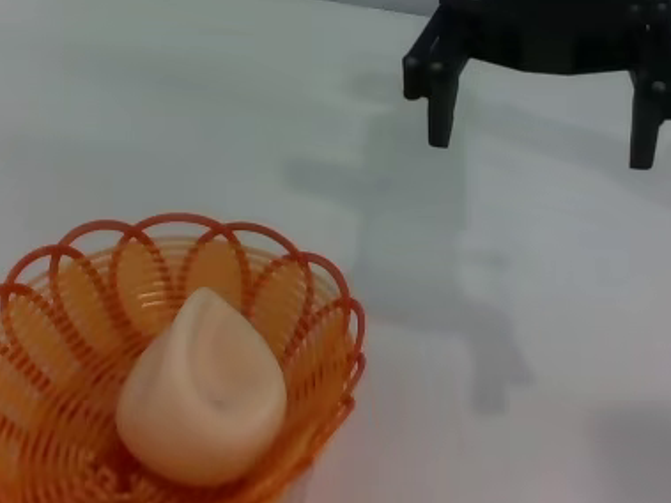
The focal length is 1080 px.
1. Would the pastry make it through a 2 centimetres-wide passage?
no
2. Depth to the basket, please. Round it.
The depth is 42 centimetres.
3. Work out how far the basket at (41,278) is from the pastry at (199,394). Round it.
Close to 10 centimetres.
